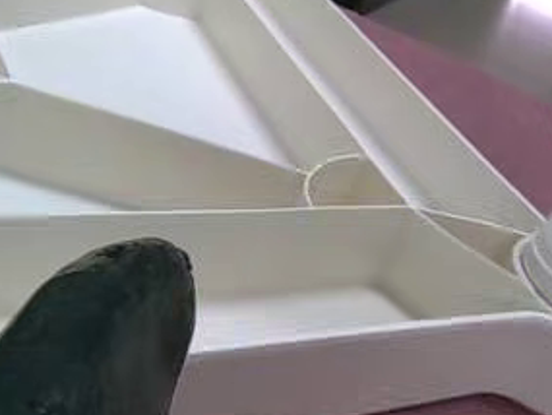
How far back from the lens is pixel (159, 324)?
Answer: Approx. 8.9 cm
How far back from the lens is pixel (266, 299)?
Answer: Approx. 24.3 cm
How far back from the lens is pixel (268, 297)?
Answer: Approx. 24.3 cm
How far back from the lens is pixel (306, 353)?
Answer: Approx. 18.2 cm
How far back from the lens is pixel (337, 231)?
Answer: Approx. 23.8 cm
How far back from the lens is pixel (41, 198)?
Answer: Approx. 25.2 cm
